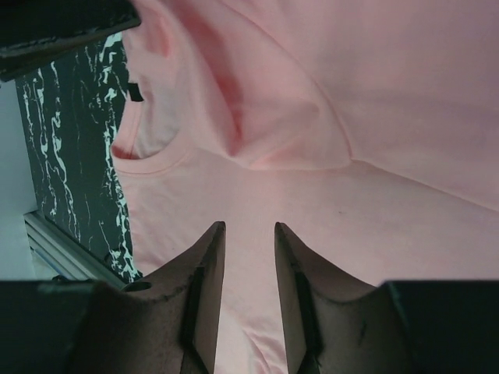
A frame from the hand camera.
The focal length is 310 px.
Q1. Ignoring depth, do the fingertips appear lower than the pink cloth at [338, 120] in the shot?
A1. yes

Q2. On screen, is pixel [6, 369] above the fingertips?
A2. no

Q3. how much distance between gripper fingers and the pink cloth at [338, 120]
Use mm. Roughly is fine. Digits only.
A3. 82

